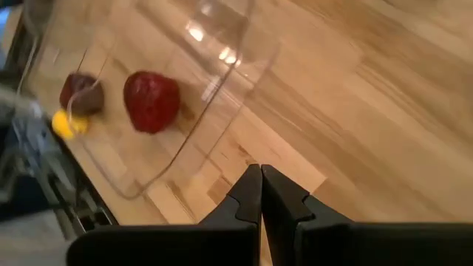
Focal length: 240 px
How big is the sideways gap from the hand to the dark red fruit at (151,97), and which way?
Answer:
left by 4.9 in
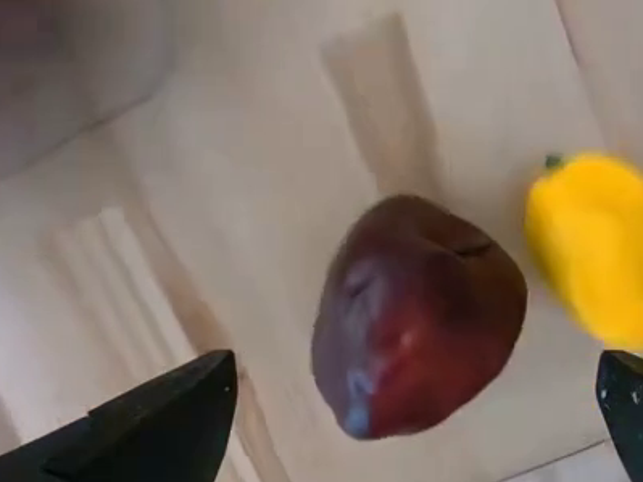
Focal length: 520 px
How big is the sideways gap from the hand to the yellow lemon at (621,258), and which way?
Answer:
right by 2.5 in
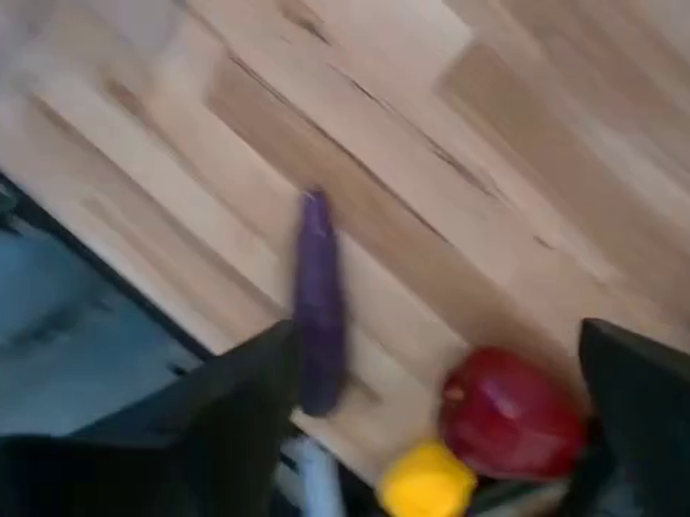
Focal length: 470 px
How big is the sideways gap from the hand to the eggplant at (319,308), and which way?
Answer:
left by 2.5 in
